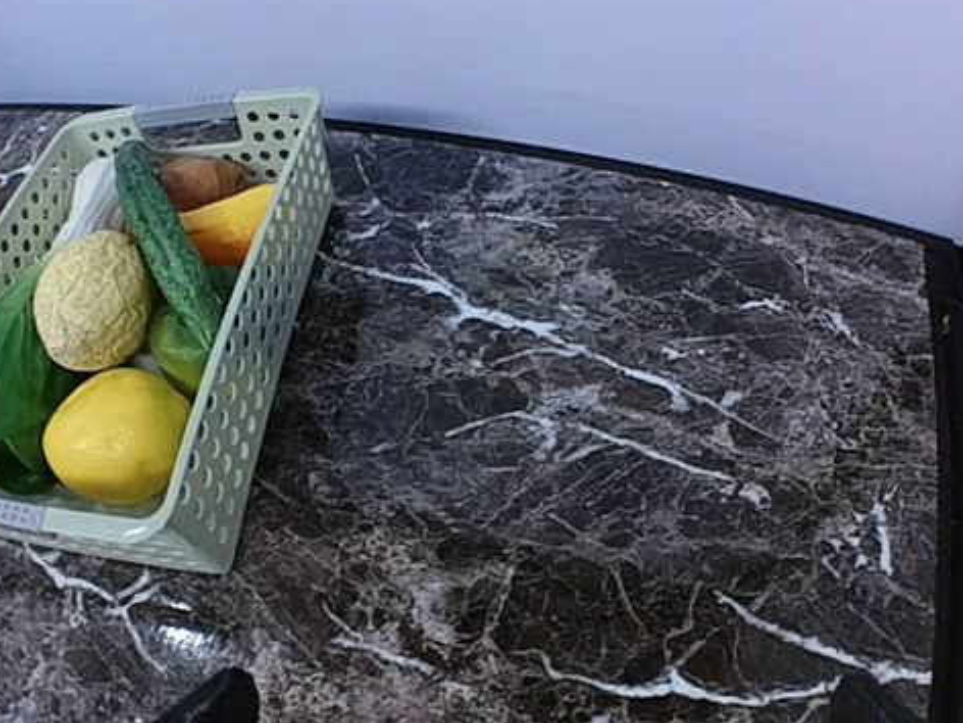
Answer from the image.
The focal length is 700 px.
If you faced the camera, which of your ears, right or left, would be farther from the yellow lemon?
left
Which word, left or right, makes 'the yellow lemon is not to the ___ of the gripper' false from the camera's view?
left
